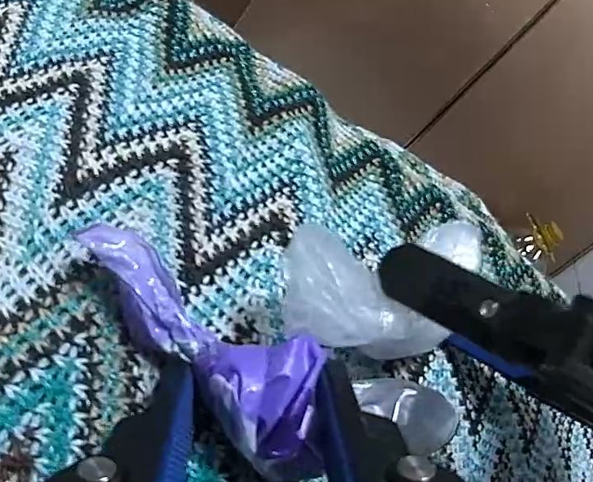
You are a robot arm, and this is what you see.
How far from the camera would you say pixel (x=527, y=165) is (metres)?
0.934 metres
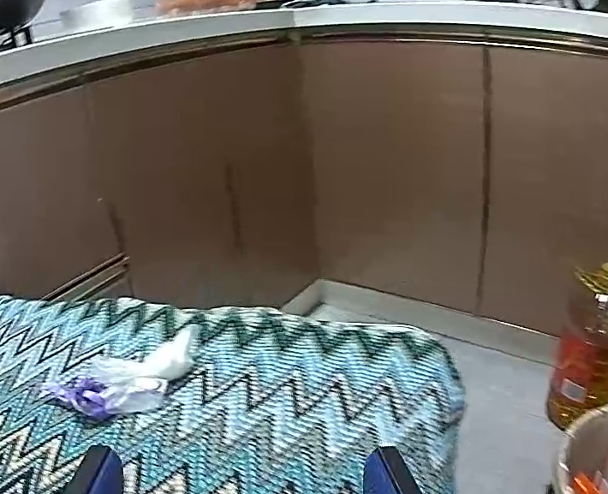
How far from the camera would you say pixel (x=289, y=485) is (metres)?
0.351 metres
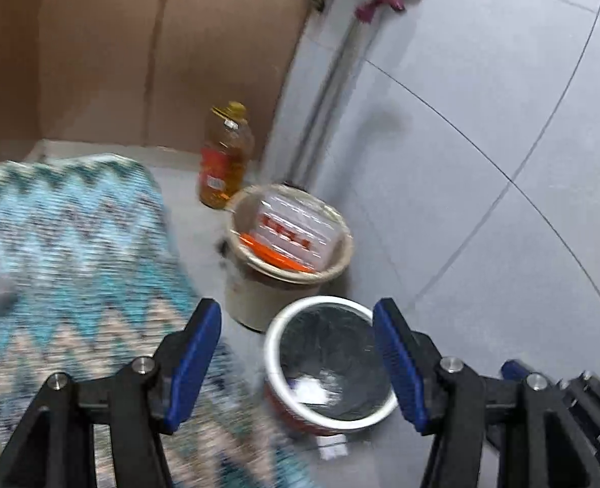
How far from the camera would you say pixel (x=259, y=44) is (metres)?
0.814 metres
